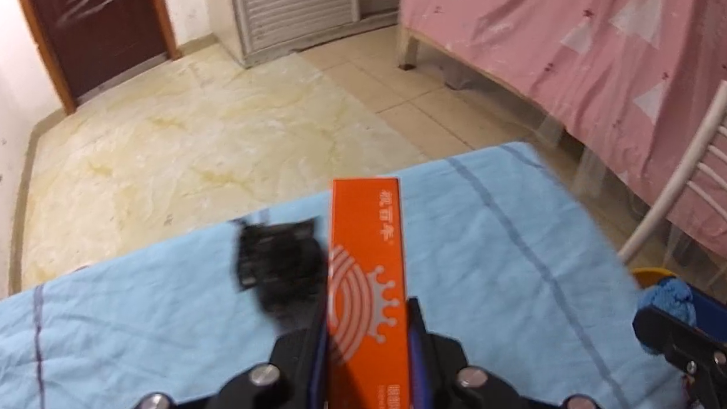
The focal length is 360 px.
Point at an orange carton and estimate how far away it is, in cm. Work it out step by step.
Position in the image: (369, 368)
Edge pixels: (328, 316), (406, 316)
Apparent span = 406 - 328 = 78 px
Physical span ≈ 2.3 cm
Depth = focal length · physical span / apparent span = 360 · 2.3 / 78 = 10.6 cm
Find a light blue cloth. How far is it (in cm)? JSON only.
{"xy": [513, 273], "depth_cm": 22.8}
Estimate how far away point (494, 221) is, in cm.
25.3
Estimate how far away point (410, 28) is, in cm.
161.4
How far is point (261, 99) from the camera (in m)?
1.675
